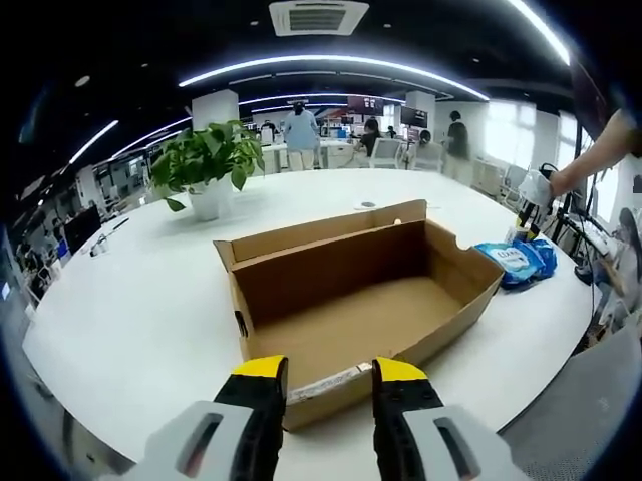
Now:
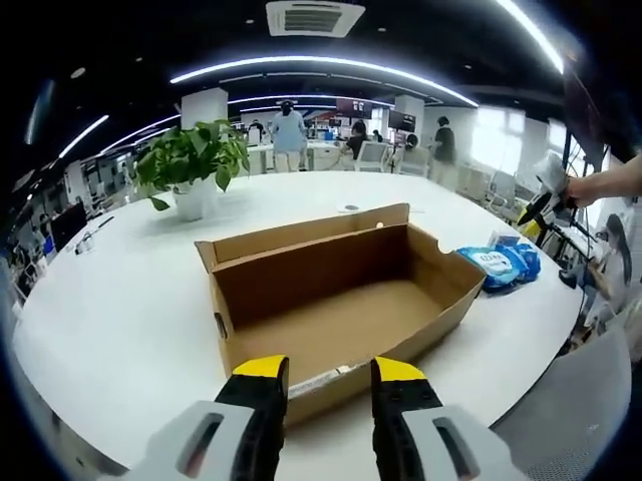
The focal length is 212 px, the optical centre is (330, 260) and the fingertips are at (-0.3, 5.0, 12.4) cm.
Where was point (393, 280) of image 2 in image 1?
[411, 276]
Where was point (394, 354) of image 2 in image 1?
[414, 351]
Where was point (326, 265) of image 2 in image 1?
[344, 262]
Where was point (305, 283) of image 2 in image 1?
[323, 280]
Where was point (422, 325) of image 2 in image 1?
[442, 321]
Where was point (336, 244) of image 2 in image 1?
[354, 241]
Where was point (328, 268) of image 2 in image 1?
[346, 265]
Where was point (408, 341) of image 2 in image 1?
[429, 337]
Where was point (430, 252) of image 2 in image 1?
[448, 248]
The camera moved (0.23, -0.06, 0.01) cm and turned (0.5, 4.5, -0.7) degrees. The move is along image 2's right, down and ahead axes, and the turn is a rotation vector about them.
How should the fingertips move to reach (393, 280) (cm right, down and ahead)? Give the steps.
In image 1: (411, 276)
Lens distortion: small
Without the rotation = (411, 276) rotated by (-0.5, -4.5, 0.7) degrees = (392, 278)
Parallax in y = 278 - 280 = -2 px, too small to triangulate
Estimated depth ≈ 33.9 cm
Right of the camera ≈ 10.4 cm
Down from the camera ≈ 3.2 cm
From the fingertips = (right, down, depth) - fingertips = (10.4, 3.2, 33.9) - (-0.3, 5.0, 12.4) = (10.7, -1.8, 21.5) cm
If I closed now, would that point be between the fingertips? no
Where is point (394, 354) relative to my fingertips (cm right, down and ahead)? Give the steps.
In image 1: (414, 351)
Lens distortion: too large to triangulate
Estimated depth ≈ 15.7 cm
Right of the camera ≈ 5.3 cm
Down from the camera ≈ 7.7 cm
From the fingertips = (right, down, depth) - fingertips = (5.3, 7.7, 15.7) - (-0.3, 5.0, 12.4) = (5.6, 2.7, 3.3) cm
If I closed now, would that point be between the fingertips? no
